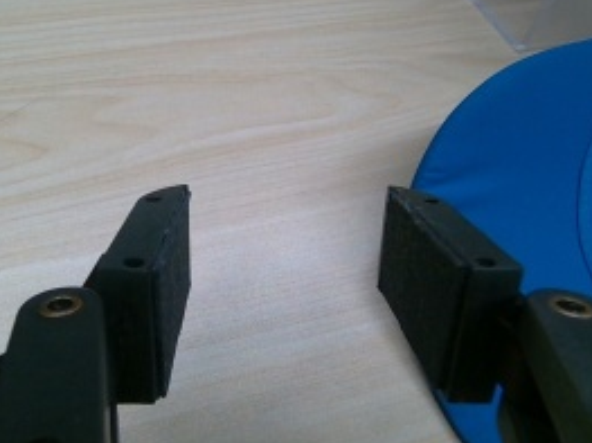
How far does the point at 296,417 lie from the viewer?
0.134 metres

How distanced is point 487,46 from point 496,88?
0.103m

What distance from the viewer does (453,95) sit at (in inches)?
8.80

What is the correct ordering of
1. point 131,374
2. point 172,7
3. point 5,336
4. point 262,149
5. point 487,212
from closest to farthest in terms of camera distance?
point 131,374 < point 5,336 < point 487,212 < point 262,149 < point 172,7

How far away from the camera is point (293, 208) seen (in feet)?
0.577

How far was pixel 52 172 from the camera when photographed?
16.9 cm

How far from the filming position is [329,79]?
0.716 ft

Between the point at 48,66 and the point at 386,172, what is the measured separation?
0.147 m

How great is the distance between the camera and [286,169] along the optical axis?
185mm

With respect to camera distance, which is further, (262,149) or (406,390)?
(262,149)

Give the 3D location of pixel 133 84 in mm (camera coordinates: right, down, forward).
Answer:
(-68, -57, 200)

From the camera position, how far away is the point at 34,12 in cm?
21.8

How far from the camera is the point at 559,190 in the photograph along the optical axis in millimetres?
172

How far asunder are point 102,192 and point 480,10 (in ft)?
0.711

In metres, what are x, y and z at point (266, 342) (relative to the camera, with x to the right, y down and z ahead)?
(-0.009, 0.036, 0.146)

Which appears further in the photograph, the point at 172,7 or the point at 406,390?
the point at 172,7

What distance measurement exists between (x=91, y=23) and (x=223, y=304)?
0.504ft

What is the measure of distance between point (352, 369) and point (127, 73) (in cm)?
15.1

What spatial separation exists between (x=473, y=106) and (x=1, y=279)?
157 mm

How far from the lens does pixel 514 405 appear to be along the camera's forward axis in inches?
2.95

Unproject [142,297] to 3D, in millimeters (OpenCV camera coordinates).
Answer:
(-25, 12, 77)

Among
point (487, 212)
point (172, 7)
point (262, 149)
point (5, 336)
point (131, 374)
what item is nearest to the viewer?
point (131, 374)

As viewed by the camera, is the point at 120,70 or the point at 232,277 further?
the point at 120,70
